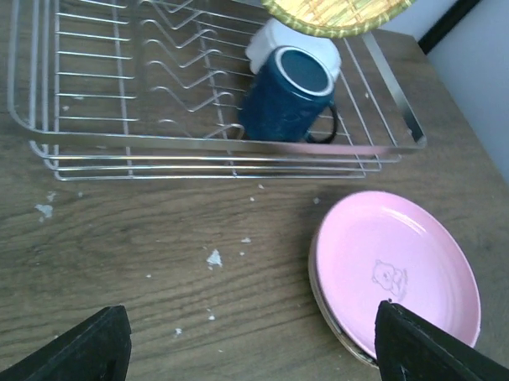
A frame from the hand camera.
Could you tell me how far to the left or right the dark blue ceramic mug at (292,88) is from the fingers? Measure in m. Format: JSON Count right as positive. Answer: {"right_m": 0.04}
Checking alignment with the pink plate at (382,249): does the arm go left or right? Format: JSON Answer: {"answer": "right"}
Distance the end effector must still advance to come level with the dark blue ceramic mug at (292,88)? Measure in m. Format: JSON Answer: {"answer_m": 0.28}
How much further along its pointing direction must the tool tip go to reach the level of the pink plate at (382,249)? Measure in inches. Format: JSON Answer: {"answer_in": 10}
